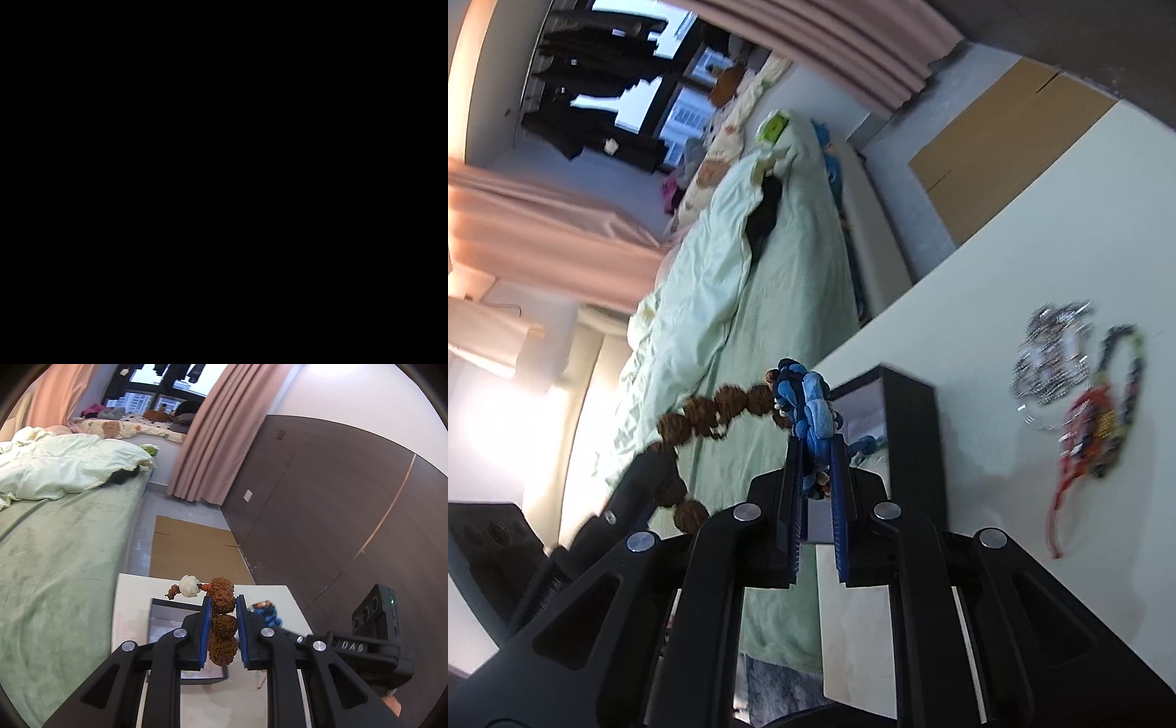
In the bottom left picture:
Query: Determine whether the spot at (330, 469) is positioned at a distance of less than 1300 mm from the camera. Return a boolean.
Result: true
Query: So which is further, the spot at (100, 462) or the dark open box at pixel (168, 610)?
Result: I'd go with the spot at (100, 462).
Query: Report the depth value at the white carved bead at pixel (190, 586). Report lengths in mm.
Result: Maybe 144 mm.
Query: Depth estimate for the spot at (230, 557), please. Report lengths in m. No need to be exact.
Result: Roughly 1.29 m from the viewpoint.
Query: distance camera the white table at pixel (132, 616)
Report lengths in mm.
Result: Around 245 mm.
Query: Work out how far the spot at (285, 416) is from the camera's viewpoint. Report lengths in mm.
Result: 1029 mm, roughly.
